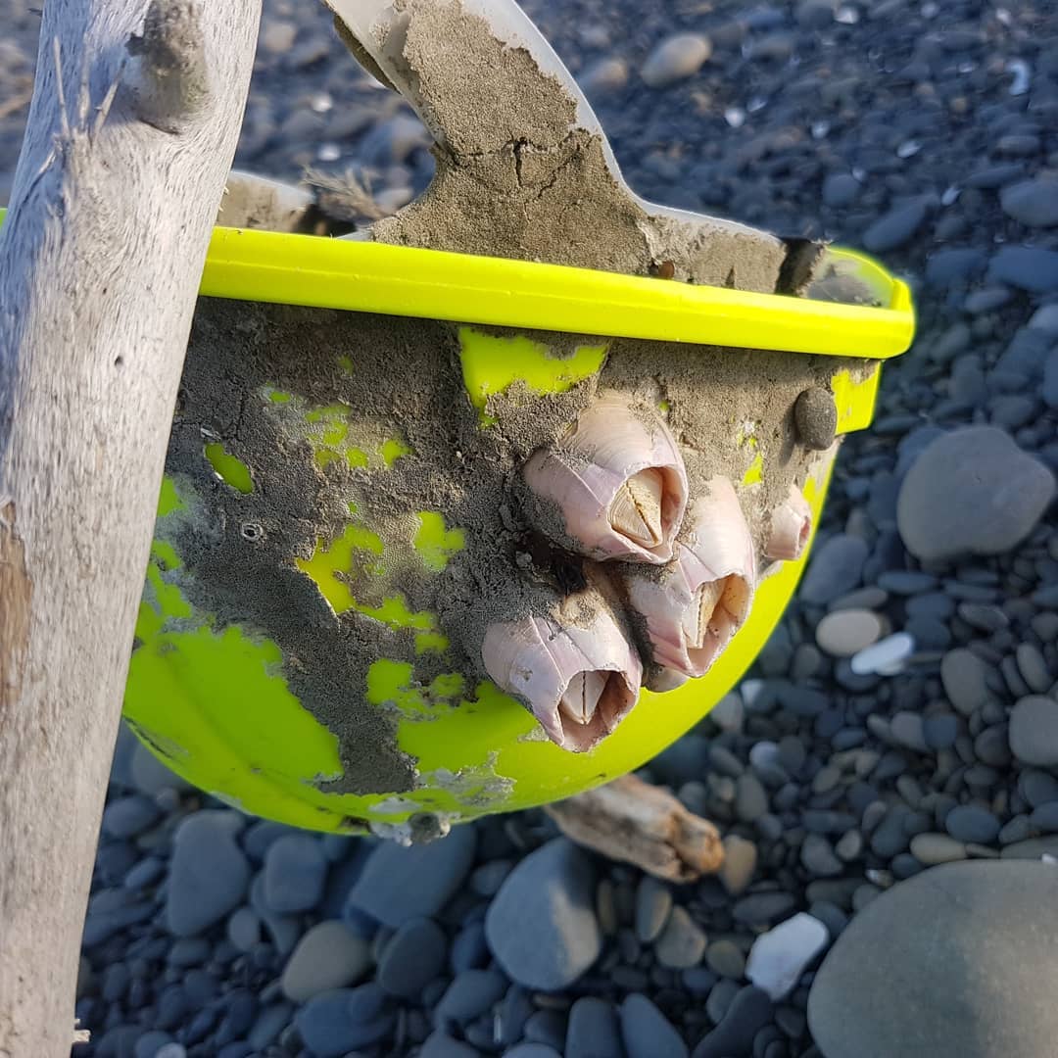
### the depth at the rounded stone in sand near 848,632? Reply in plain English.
By my estimate, the rounded stone in sand near 848,632 is 77.6 cm from the camera.

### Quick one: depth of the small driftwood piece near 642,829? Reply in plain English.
Looking through the camera, the small driftwood piece near 642,829 is about 69.7 cm away.

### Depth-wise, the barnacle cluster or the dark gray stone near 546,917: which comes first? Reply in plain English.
Checking the barnacle cluster against the dark gray stone near 546,917, the one with less depth is the barnacle cluster.

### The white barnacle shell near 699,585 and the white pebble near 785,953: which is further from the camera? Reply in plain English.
Looking at the white barnacle shell near 699,585 and the white pebble near 785,953, the one further back is the white pebble.

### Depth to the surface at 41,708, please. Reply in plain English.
The range from the camera to the surface at 41,708 is 40.4 cm.

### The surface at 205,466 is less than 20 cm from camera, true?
no

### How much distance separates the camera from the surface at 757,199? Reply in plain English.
The z-distance from the camera to the surface at 757,199 is 104.1 cm.

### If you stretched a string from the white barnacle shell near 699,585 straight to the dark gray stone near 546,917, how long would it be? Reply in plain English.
The distance from the white barnacle shell near 699,585 to the dark gray stone near 546,917 is 27.0 cm.

